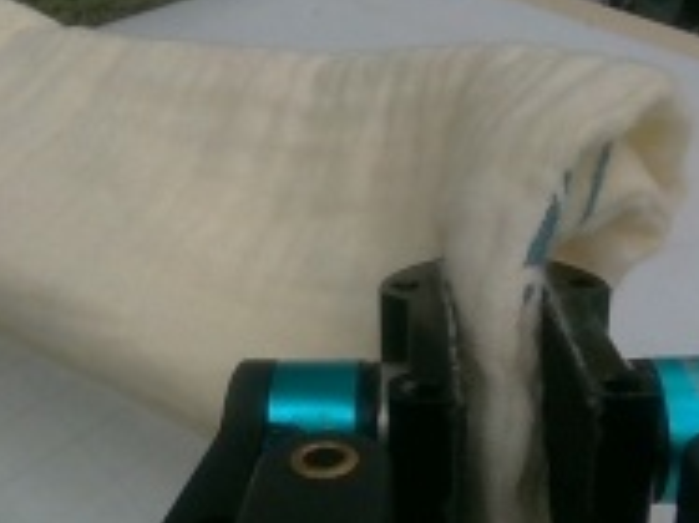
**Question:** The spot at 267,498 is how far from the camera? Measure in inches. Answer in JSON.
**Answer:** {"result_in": 2.4}

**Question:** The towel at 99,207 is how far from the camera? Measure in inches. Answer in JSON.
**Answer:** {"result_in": 6.7}

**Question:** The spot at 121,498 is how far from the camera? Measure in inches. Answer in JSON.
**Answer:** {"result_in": 8.1}

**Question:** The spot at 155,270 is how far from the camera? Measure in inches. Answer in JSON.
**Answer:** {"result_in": 6.3}

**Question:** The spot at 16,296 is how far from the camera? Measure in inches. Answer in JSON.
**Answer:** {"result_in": 6.5}

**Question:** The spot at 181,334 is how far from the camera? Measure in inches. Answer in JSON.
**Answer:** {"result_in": 6.0}

